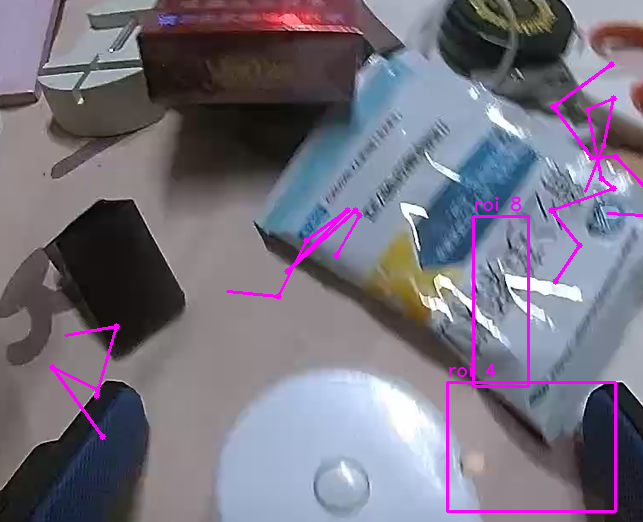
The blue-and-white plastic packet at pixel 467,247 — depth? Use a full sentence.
The depth of the blue-and-white plastic packet at pixel 467,247 is 12.0 cm.
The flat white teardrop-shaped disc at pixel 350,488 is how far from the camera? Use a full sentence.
The z-distance from the camera to the flat white teardrop-shaped disc at pixel 350,488 is 9.7 cm.
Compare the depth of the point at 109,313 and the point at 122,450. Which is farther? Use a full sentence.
Of the point at 109,313 and the point at 122,450, the more remote from the camera is the point at 109,313.
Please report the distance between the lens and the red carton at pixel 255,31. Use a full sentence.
The distance from the camera to the red carton at pixel 255,31 is 11.7 cm.
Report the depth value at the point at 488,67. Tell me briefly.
The depth at the point at 488,67 is 15.5 cm.
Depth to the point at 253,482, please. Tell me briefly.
The depth at the point at 253,482 is 10.0 cm.
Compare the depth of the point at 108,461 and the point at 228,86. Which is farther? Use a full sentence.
For the point at 108,461 versus the point at 228,86, the deeper object is the point at 228,86.
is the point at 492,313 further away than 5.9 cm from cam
yes
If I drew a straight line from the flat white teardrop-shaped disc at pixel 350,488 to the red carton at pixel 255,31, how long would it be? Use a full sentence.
A string stretched from the flat white teardrop-shaped disc at pixel 350,488 to the red carton at pixel 255,31 would measure 10.4 cm.
